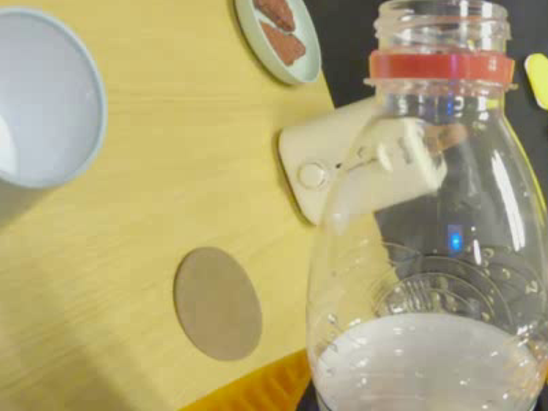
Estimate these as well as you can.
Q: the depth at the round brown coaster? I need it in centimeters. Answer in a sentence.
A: The range from the camera to the round brown coaster is 34.3cm.
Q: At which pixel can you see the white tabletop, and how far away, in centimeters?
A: There isn't a white tabletop in this view.
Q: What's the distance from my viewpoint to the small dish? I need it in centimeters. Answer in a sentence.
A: In camera coordinates, the small dish has a depth of 62.1cm.
